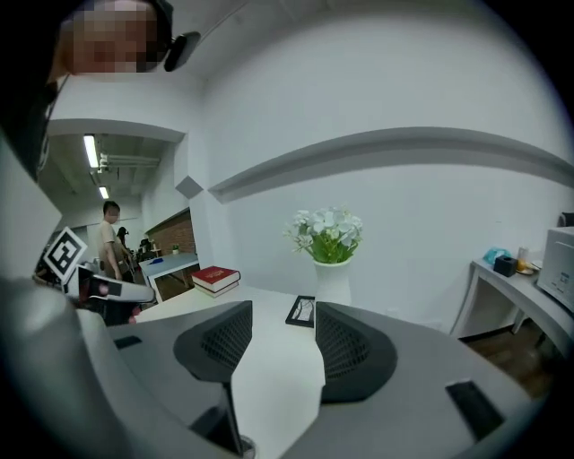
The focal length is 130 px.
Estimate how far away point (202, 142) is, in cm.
111.4
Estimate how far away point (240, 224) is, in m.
1.244
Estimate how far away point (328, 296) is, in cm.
26.1
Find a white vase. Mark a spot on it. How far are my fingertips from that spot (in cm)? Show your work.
Where the fingertips would meet: pixel (276, 299), depth ≈ 10.7 cm
White vase: pixel (332, 280), depth ≈ 25.4 cm
Ahead = object depth - fingertip depth = 25.4 - 10.7 = 14.7 cm
Right of the fingertips ≈ 10.2 cm
Down from the fingertips ≈ 3.5 cm
Straight-line distance = √(ahead² + right² + down²) = √(14.7² + 10.2² + 3.5²) = 18.2 cm
